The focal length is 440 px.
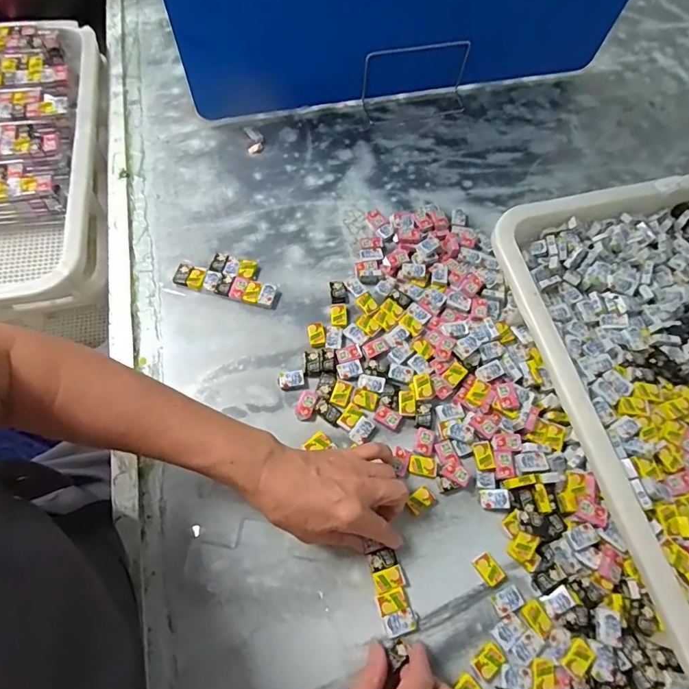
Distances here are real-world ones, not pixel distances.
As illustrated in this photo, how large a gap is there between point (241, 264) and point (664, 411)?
47.5cm

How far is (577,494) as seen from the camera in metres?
0.41

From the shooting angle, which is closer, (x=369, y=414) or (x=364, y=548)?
(x=364, y=548)

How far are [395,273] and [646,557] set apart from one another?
1.186 ft

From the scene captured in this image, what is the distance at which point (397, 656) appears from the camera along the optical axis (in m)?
0.37

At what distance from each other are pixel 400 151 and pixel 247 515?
1.679 ft

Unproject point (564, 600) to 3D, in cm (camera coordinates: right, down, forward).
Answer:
(19.1, 22.3, 38.7)

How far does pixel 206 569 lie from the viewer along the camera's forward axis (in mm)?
394

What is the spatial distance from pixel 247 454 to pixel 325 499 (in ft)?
0.23

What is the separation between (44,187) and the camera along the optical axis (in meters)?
0.54

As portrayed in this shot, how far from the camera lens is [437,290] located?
1.696ft

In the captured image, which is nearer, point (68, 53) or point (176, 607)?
point (176, 607)

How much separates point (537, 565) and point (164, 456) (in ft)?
1.11

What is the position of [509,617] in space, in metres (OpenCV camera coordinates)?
(0.142, 0.235, 0.384)

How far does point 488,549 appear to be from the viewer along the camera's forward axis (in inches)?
16.32

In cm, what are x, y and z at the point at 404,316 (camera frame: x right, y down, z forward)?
(6.8, -3.2, 50.5)

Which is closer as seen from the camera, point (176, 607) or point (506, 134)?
point (176, 607)

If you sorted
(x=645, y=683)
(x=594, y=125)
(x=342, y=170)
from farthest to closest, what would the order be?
(x=594, y=125)
(x=342, y=170)
(x=645, y=683)

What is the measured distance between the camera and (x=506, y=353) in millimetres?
478

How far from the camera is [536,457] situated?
0.43 metres

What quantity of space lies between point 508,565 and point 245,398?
299 mm

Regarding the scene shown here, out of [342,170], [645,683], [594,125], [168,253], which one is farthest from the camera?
[594,125]

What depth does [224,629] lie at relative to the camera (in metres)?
0.38
